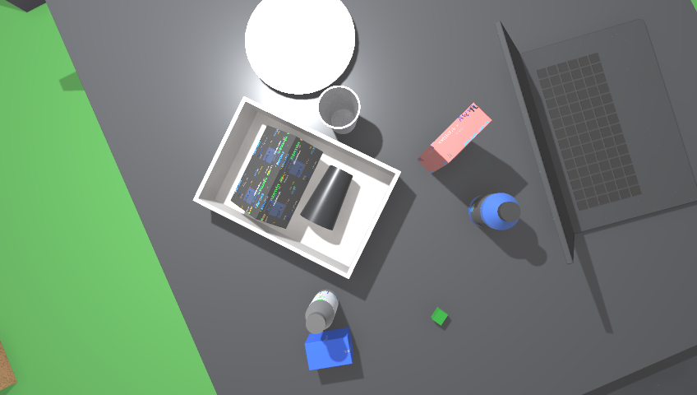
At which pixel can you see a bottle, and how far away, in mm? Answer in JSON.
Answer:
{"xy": [495, 211], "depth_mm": 603}

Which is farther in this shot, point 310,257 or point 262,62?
point 262,62

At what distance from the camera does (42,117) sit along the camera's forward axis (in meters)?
1.512

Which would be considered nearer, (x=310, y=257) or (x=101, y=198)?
(x=310, y=257)

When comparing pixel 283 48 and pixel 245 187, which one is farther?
pixel 283 48

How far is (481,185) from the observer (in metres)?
0.716

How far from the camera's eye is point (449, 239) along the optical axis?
28.23 inches

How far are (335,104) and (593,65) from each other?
1.534 feet

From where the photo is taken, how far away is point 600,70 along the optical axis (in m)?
0.697

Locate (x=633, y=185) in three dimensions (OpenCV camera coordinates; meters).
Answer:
(0.504, -0.021, 0.689)

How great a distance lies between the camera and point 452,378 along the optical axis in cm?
71.0

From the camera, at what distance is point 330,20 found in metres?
0.734

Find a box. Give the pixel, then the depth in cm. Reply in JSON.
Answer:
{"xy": [454, 138], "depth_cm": 55.4}

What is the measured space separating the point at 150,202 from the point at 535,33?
794 mm

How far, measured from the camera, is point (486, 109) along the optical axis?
72.0 centimetres

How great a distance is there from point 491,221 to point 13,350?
72.07 inches

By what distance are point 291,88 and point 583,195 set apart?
0.561 meters

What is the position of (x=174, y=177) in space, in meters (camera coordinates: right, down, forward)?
(-0.335, -0.039, 0.751)

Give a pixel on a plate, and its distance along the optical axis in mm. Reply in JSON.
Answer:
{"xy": [299, 44], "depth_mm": 740}

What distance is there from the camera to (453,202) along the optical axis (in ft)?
2.357
